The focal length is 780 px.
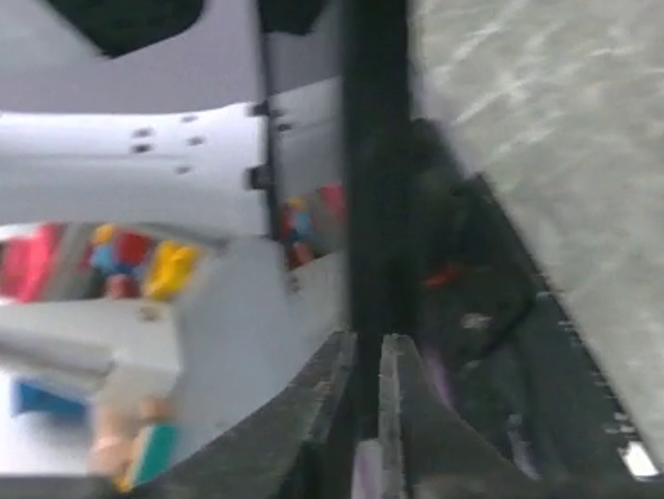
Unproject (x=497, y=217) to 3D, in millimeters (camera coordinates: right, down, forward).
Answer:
(106, -21, 490)

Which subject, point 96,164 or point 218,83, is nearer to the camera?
point 96,164

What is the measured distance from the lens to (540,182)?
0.47 metres

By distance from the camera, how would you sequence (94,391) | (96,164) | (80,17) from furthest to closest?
(94,391) > (96,164) > (80,17)

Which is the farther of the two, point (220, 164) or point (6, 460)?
point (6, 460)

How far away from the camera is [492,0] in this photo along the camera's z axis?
0.57 meters

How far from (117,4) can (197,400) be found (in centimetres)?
55.1

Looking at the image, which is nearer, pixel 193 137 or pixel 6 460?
pixel 193 137

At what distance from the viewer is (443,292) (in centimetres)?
50.6

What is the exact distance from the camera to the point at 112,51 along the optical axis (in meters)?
0.32

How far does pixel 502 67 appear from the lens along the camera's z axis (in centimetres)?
53.4

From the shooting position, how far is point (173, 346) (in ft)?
2.82

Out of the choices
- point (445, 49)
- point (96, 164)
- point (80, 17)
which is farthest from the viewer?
point (445, 49)

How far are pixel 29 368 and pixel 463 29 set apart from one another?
539 millimetres

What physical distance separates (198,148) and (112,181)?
0.162 ft

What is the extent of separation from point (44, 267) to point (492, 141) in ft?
3.39

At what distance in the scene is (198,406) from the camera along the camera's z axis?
2.572 ft

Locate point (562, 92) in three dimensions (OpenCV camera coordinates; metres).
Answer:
(0.144, -0.098, 0.477)

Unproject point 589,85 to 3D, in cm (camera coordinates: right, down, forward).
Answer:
(15.6, -9.9, 46.0)

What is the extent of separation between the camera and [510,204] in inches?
19.29

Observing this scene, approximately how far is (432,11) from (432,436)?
589 mm

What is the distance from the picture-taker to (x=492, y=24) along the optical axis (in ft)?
1.83

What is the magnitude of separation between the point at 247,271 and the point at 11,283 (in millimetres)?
740
